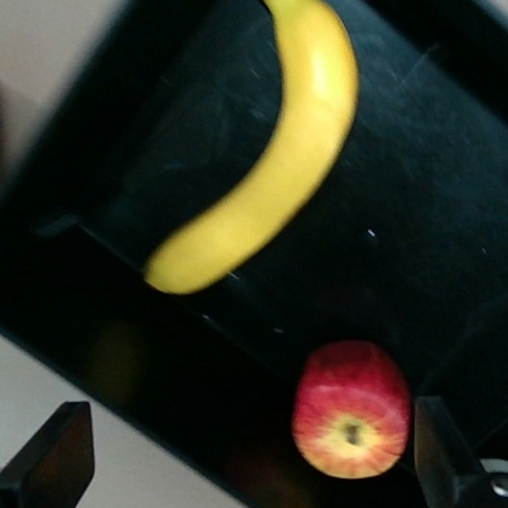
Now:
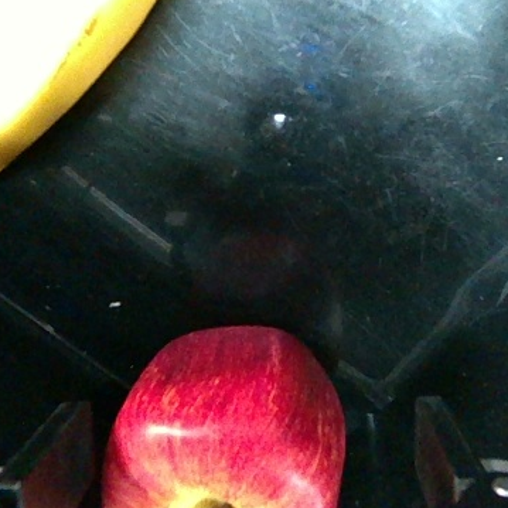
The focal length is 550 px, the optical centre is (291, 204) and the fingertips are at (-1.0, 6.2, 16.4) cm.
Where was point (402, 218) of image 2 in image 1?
[434, 282]
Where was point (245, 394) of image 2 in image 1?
[365, 371]
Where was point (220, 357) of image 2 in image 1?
[347, 355]
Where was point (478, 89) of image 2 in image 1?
[471, 217]
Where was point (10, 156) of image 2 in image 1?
[244, 260]
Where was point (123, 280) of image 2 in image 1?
[283, 318]
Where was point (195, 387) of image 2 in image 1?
[340, 368]
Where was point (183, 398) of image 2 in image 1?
[335, 373]
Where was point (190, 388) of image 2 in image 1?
[338, 369]
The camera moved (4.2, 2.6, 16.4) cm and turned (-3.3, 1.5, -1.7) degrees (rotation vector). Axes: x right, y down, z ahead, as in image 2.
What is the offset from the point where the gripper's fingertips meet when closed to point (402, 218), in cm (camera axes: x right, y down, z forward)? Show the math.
Same point in image 1: (434, 282)
Lens distortion: small
With the camera's turn undone = (434, 282) rotated by (3.3, -1.5, 1.7) degrees = (416, 253)
Shift in y = 253 - 218 = 35 px
Pixels from centre = 253 - 204 = 49 px
Depth = (focal length × move down - pixels from centre × move ahead) / shift = (550 × 2.6 - 49 × 16.4) / 35 = (1430 - 803.6) / 35 = 626.4 / 35 = 17.9 cm
Right of the camera = (x - centre x) × depth / focal length = (402 - 291) × 17.9 / 550 = 3.6 cm
Down from the camera = (y - centre y) × depth / focal length = (218 - 204) × 17.9 / 550 = 0.5 cm
Offset = (right, down, depth) - fingertips = (3.6, 0.5, 17.9) - (-1.0, 6.2, 16.4) = (4.6, -5.7, 1.5) cm
Would the fingertips close on that exact spot? no
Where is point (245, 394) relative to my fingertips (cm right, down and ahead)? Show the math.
Same point in image 1: (365, 371)
Lens distortion: small
With the camera's turn undone = (365, 371) rotated by (3.3, -1.5, 1.7) degrees = (345, 338)
Shift in x = 345 - 245 = 100 px
Pixels from centre = 345 - 291 = 54 px
Depth = (focal length × move right - pixels from centre × move ahead) / shift = (550 × 4.2 - 54 × 16.4) / 100 = (2310 - 885.6) / 100 = 1424.4 / 100 = 14.2 cm
Right of the camera = (x - centre x) × depth / focal length = (245 - 291) × 14.2 / 550 = -1.2 cm
Down from the camera = (y - centre y) × depth / focal length = (394 - 204) × 14.2 / 550 = 4.9 cm
Offset = (right, down, depth) - fingertips = (-1.2, 4.9, 14.2) - (-1.0, 6.2, 16.4) = (-0.2, -1.3, -2.2) cm
Would the fingertips close on that exact spot? maybe
